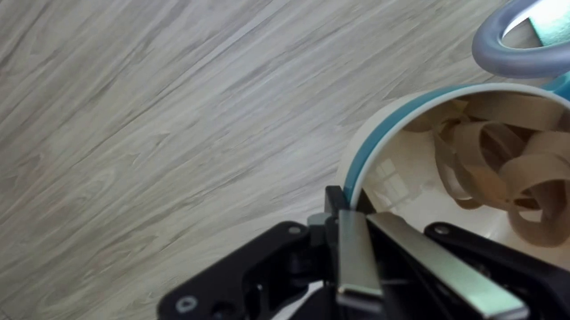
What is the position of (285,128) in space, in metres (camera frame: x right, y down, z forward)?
(-0.002, -0.073, 0.714)

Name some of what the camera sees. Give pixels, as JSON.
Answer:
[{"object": "white bowl", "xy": [414, 199]}]

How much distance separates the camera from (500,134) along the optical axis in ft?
0.547

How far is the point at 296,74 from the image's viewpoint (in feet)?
2.216

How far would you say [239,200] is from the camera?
78.9cm

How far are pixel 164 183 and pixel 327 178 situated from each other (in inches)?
15.83

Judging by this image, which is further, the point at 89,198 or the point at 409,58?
the point at 89,198

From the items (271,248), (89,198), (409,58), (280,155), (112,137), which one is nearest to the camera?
(271,248)

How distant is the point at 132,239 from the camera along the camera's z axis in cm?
88.0

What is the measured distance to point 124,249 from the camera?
2.938 ft

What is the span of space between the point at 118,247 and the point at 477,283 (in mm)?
982

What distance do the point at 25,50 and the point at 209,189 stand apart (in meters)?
0.536

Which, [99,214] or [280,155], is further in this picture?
[99,214]

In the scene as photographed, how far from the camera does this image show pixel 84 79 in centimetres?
76.1

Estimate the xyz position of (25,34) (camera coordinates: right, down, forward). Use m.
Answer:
(-0.601, -0.294, 0.752)

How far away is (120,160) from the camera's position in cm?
81.2

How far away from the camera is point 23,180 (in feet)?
2.893

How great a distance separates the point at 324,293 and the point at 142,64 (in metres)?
0.761
